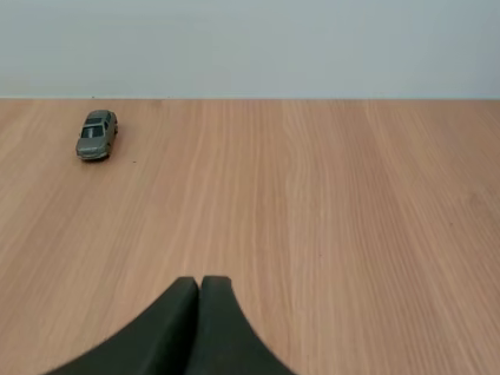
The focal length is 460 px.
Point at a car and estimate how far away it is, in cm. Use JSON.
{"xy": [99, 131], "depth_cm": 39.7}
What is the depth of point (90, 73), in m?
0.477
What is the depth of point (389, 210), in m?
0.339
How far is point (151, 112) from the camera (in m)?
0.466
